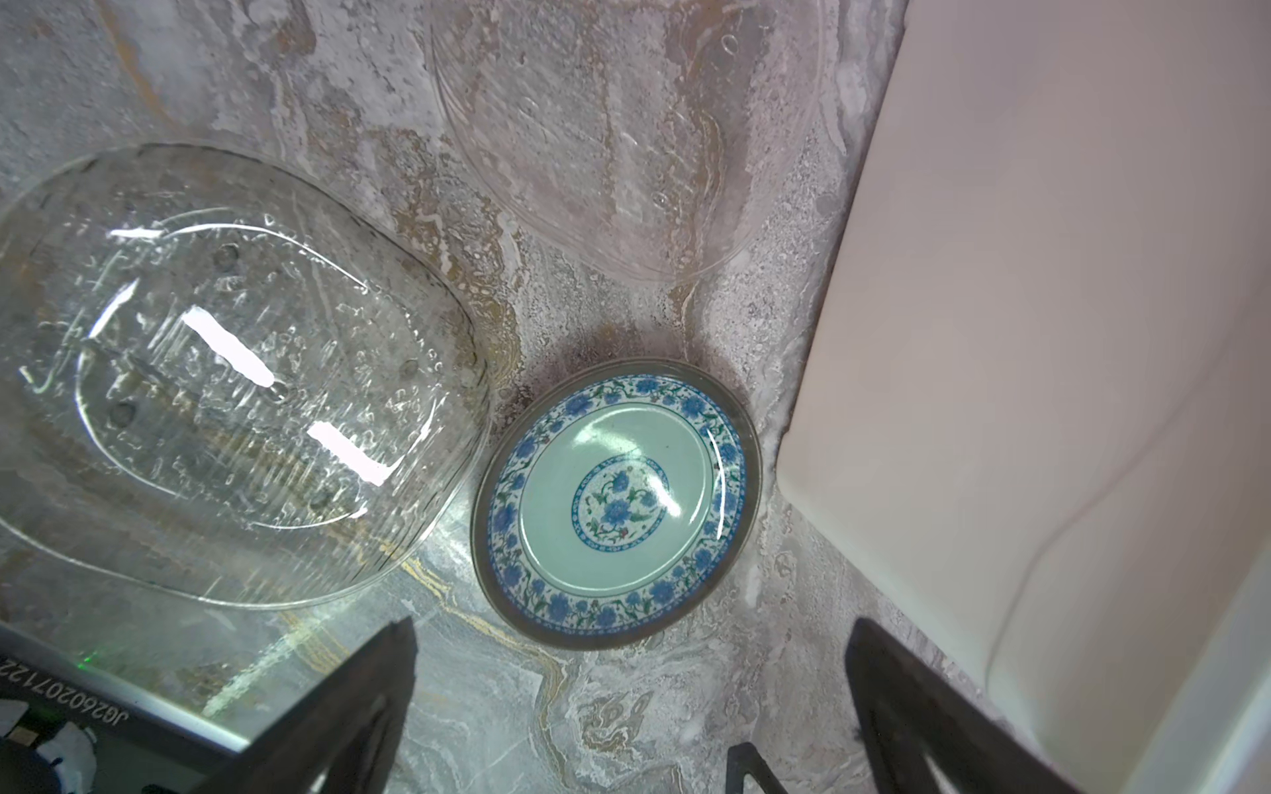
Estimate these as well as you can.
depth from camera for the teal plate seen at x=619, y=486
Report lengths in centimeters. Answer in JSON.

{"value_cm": 23.2}

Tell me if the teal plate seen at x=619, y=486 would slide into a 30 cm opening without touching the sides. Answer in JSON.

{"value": true}

